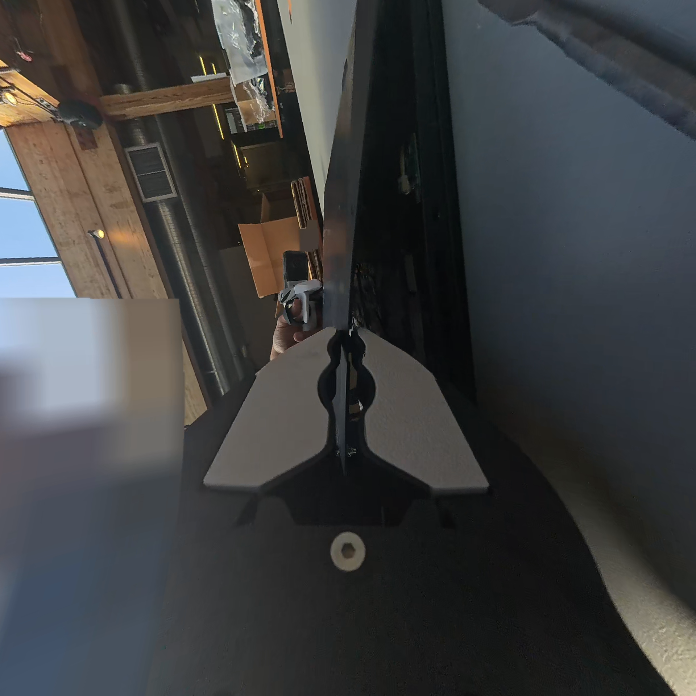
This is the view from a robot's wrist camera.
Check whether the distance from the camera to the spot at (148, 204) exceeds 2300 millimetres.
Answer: yes
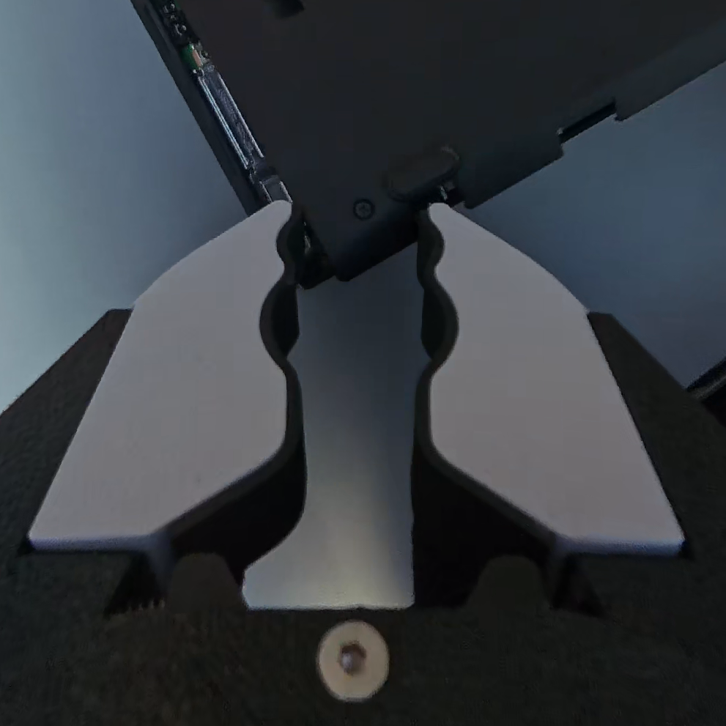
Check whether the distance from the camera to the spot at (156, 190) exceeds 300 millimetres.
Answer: no
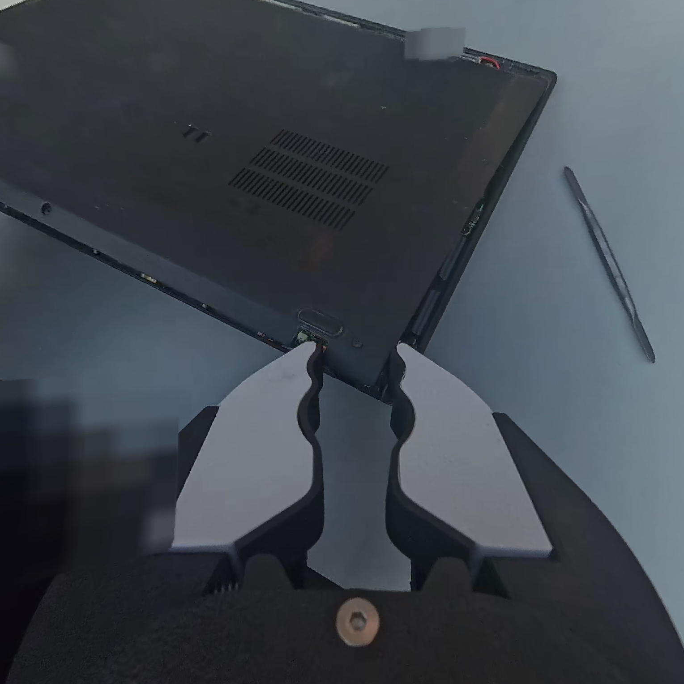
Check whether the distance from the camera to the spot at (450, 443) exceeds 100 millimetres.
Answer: no
